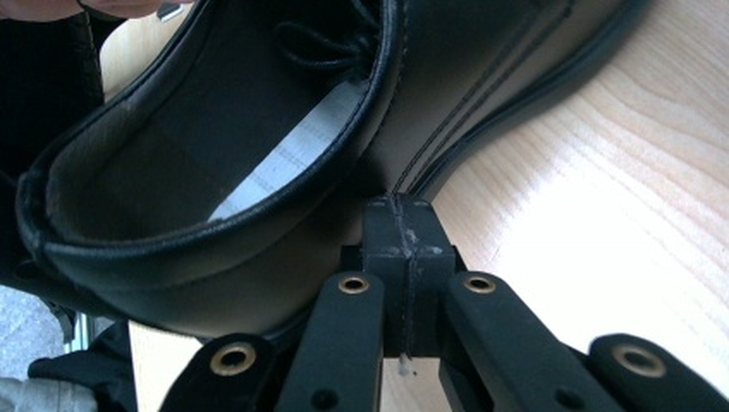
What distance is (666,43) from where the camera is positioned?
0.496ft

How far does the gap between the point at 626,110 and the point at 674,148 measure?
0.022 metres

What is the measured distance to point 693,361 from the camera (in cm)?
11.0

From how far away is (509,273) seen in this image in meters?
0.136

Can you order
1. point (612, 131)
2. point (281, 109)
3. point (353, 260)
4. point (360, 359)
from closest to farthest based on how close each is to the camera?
1. point (360, 359)
2. point (353, 260)
3. point (612, 131)
4. point (281, 109)

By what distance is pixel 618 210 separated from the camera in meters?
0.133

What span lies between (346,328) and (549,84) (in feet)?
0.480

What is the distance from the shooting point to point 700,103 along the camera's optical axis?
5.42 inches

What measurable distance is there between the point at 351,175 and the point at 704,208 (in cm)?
12.1

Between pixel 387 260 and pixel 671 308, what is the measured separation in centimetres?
10.2

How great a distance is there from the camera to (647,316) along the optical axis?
118mm

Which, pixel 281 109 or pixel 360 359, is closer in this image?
pixel 360 359

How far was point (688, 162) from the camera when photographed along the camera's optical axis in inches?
5.17

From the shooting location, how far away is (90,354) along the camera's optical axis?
0.219 meters

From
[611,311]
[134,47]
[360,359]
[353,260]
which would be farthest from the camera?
[134,47]

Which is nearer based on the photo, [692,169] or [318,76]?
[692,169]

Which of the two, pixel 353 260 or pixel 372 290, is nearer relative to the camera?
pixel 372 290

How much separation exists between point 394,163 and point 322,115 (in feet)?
0.325

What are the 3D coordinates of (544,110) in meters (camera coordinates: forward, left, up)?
(0.157, -0.076, 0.040)

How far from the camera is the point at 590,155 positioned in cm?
14.4

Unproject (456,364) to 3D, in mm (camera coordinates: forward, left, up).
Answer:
(73, -18, -31)

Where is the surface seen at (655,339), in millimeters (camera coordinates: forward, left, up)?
(115, -90, -41)

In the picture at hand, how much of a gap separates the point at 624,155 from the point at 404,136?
0.312 ft
